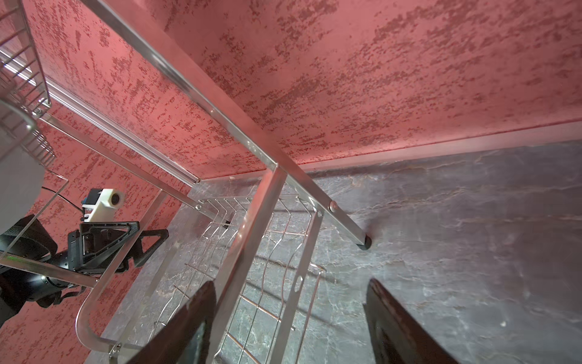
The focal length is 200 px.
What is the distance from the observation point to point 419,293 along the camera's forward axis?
0.18m

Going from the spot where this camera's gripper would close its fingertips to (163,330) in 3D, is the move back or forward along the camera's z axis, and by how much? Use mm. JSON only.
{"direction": "back", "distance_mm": 28}

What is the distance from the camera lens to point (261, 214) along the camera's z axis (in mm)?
132

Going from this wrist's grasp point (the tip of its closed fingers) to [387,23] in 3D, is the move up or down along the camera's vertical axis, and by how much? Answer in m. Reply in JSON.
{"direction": "up", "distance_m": 0.175}

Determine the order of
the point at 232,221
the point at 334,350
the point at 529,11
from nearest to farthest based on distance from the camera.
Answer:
the point at 529,11
the point at 334,350
the point at 232,221

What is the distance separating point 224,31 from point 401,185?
26.7 centimetres

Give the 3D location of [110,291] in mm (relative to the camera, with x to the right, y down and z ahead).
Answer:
(-557, 334, 644)

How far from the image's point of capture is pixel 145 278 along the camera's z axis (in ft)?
1.97

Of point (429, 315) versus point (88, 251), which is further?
point (88, 251)

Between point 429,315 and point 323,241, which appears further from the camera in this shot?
point 323,241

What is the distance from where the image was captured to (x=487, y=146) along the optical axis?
20.3 centimetres

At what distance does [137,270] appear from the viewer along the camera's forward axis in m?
0.70

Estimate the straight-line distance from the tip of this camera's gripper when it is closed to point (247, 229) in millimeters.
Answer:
46

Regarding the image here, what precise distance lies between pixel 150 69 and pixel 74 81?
34.7cm

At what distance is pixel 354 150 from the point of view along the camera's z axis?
328 mm

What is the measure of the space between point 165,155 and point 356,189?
0.71m

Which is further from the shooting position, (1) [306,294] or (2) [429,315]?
(1) [306,294]

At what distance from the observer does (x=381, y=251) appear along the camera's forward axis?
0.22m

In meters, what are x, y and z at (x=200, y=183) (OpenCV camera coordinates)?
(-0.319, 0.016, 0.749)

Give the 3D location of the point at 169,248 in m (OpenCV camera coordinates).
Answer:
(-0.351, 0.195, 0.608)

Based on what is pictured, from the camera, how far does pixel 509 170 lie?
0.596 ft

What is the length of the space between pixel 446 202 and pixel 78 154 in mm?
895

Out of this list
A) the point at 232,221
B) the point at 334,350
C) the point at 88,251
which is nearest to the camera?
the point at 334,350

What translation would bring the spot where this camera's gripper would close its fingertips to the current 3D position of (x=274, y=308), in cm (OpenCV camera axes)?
(-1.7, 10.6, 17.0)

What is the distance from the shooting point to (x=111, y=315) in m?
0.64

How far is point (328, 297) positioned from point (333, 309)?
0.01 metres

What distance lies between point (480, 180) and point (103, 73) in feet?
2.08
